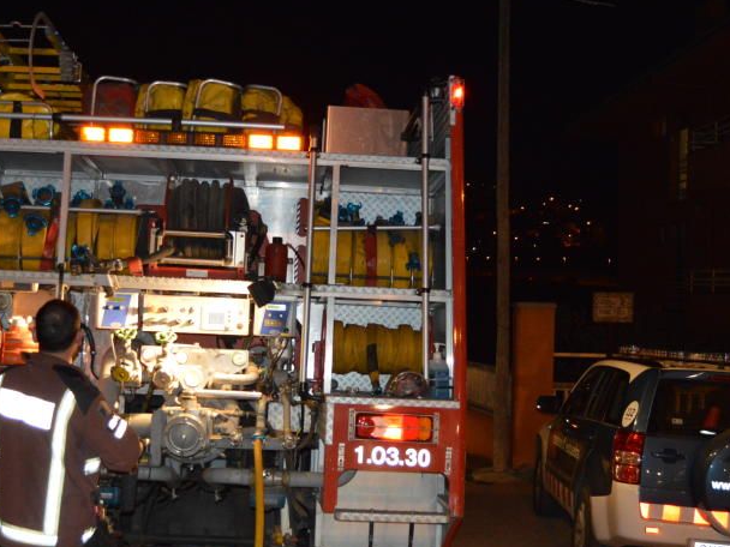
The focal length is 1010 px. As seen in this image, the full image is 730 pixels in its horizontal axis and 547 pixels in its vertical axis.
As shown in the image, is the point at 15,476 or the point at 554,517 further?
the point at 554,517

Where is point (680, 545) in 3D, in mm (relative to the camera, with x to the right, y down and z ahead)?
(2236, 1936, 7287)

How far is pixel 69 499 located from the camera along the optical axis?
410cm

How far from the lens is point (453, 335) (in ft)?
20.1

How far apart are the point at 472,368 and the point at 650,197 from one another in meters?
9.18

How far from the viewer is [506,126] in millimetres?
13763

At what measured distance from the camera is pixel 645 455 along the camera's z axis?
7.38 m

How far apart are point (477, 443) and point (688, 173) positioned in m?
10.7

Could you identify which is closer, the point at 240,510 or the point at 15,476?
the point at 15,476

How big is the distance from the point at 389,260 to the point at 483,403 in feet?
50.7

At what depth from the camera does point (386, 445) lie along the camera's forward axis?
18.8ft

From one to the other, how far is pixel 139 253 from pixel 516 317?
367 inches

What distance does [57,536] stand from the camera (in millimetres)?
4016

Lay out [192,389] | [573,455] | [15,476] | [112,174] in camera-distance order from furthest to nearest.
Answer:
1. [573,455]
2. [112,174]
3. [192,389]
4. [15,476]

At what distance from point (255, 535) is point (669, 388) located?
347 cm

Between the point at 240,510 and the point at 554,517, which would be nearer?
the point at 240,510

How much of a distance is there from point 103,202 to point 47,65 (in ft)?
6.30

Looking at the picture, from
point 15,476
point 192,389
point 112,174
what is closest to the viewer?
point 15,476

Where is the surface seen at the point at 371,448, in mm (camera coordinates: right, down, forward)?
(36, 993, 5722)

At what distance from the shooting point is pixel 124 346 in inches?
231

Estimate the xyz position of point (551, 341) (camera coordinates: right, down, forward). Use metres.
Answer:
(2.69, 0.99, 14.82)

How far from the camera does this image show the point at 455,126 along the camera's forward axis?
6344 millimetres

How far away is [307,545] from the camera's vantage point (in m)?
6.09
